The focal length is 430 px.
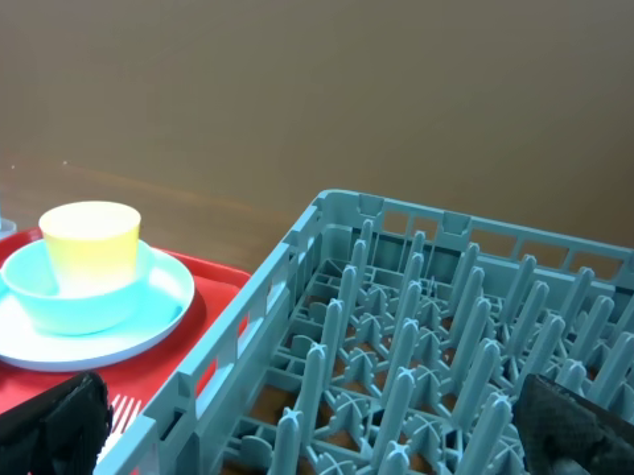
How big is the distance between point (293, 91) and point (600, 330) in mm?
445

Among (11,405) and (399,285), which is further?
(399,285)

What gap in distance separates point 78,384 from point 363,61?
53.0cm

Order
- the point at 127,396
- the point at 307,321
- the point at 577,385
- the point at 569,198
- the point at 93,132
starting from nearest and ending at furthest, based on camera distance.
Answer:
the point at 577,385 < the point at 127,396 < the point at 307,321 < the point at 569,198 < the point at 93,132

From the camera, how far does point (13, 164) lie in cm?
70.2

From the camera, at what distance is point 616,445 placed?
2.58 inches

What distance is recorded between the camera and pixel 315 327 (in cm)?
39.2

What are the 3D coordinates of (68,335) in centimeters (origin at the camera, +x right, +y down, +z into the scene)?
(-20.6, 8.1, 35.0)

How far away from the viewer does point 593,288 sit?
44.0 centimetres

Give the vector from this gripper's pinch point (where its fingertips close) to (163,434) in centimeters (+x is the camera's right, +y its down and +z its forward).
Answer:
(-7.0, 5.7, 10.2)

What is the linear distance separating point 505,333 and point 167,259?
354 millimetres

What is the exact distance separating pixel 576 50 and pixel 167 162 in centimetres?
57.1

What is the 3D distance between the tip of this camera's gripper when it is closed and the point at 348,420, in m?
0.232

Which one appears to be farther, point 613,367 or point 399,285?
point 399,285

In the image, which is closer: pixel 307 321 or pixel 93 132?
pixel 307 321

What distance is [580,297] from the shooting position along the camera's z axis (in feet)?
1.418

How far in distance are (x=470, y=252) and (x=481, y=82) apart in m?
0.213

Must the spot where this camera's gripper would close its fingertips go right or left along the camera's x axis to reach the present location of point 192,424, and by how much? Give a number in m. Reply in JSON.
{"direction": "left", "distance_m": 0.063}

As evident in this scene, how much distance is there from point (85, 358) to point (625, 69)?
1.966 ft

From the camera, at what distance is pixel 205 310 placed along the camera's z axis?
41.6 cm

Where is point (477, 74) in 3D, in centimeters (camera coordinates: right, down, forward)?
(19.1, -19.5, 51.0)

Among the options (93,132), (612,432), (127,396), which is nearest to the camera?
(612,432)

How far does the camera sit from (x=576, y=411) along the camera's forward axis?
75mm

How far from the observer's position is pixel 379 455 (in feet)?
0.896

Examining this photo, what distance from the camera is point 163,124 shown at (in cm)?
65.3

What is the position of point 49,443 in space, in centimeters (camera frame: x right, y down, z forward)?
(-4.7, 3.6, 7.4)

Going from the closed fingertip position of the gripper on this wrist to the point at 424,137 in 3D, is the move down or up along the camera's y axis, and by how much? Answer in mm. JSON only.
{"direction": "up", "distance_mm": 163}
